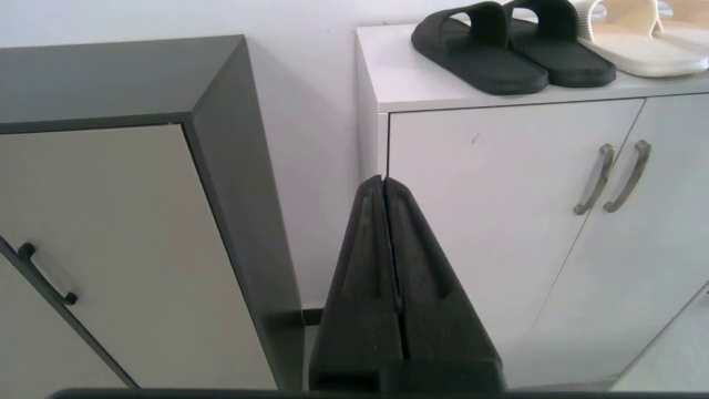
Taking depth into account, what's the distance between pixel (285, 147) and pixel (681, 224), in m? 0.596 m
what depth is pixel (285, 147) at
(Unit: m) 0.664 m
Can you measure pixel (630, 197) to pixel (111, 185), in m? 0.576 m
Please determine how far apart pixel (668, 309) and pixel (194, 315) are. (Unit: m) 0.754 m
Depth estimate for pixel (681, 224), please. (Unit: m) 0.455 m
